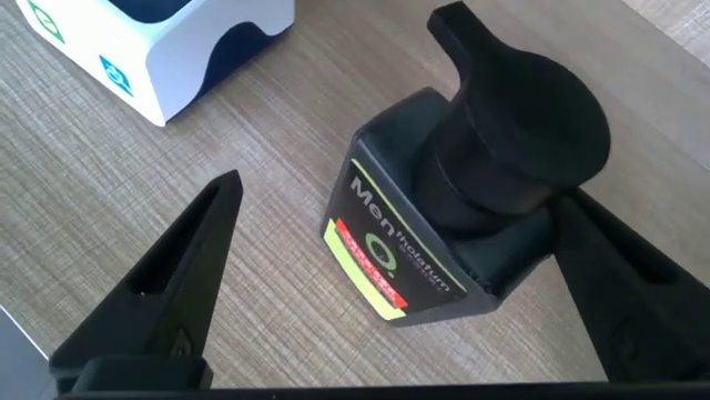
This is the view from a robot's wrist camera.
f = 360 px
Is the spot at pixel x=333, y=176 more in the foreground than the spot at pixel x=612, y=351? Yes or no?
no
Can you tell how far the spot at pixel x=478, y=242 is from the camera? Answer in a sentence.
The spot at pixel x=478, y=242 sits about 4.2 inches away.
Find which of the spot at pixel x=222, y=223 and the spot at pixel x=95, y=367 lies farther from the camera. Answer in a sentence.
The spot at pixel x=222, y=223 is farther.
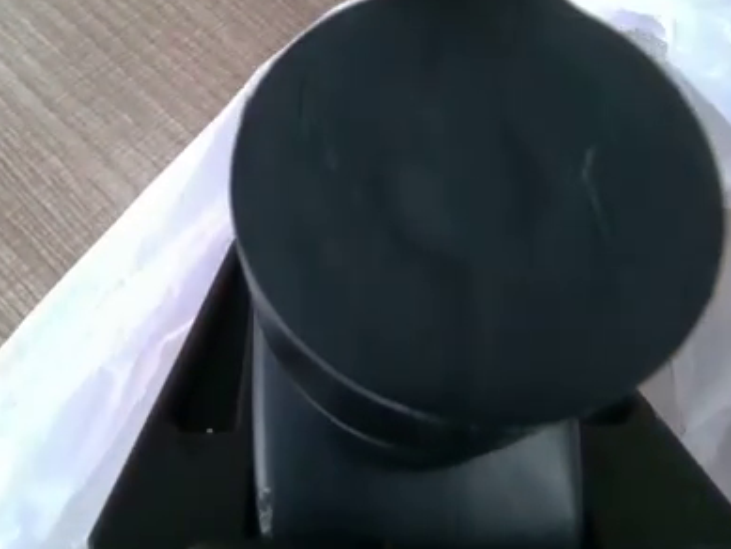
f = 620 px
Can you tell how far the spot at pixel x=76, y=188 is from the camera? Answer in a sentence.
The spot at pixel x=76, y=188 sits about 5.3 inches away.
